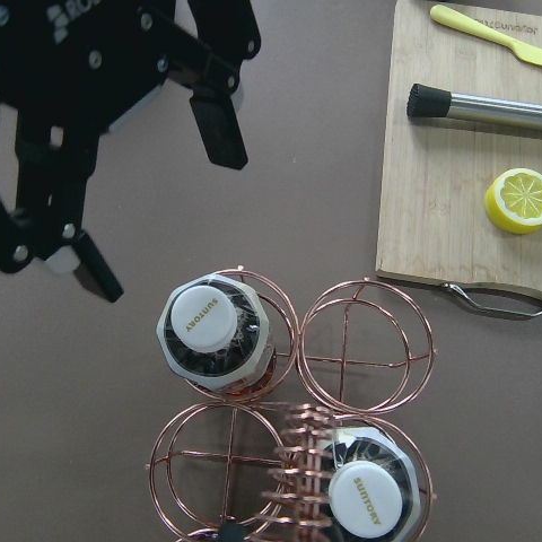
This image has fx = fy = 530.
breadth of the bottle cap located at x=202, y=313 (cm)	3.5
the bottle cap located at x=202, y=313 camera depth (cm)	28.2
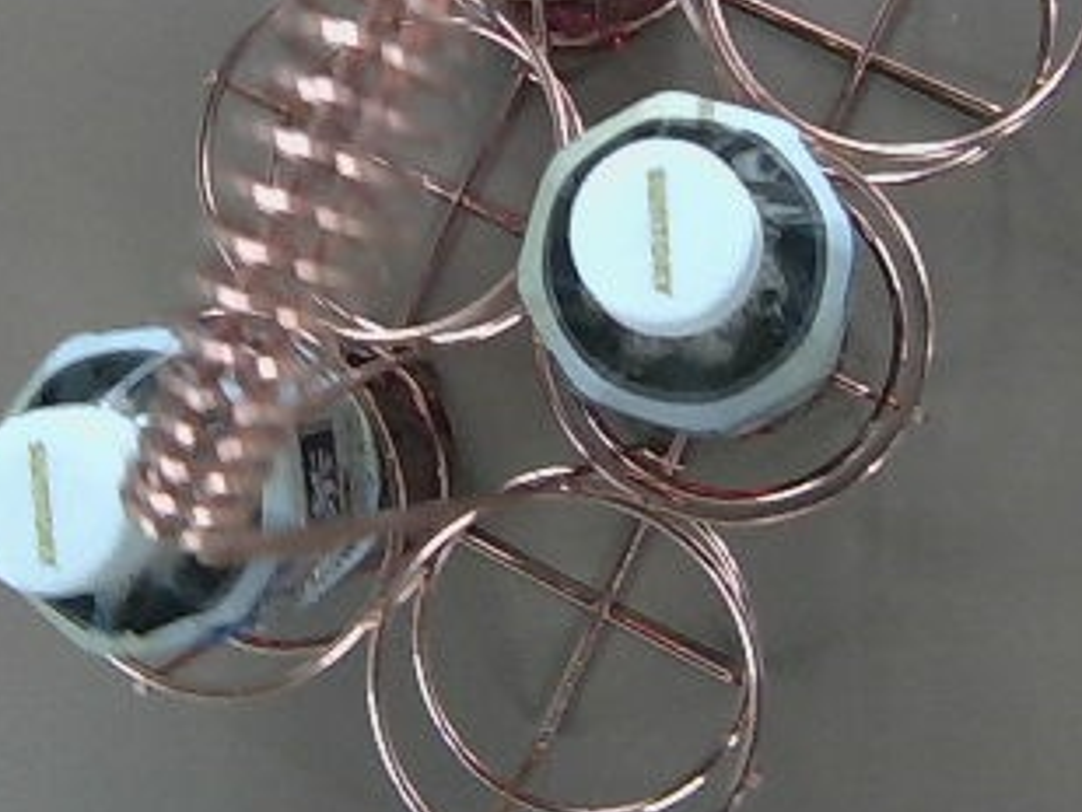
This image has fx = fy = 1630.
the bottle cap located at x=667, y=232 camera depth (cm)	25.5
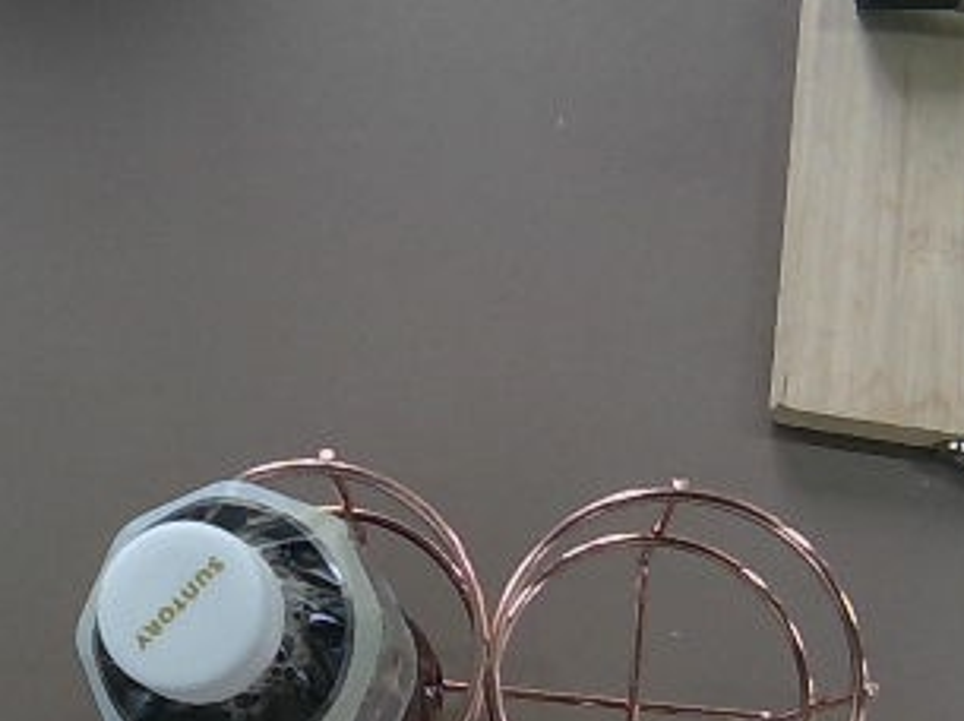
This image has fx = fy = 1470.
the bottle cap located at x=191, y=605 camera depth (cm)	28.4
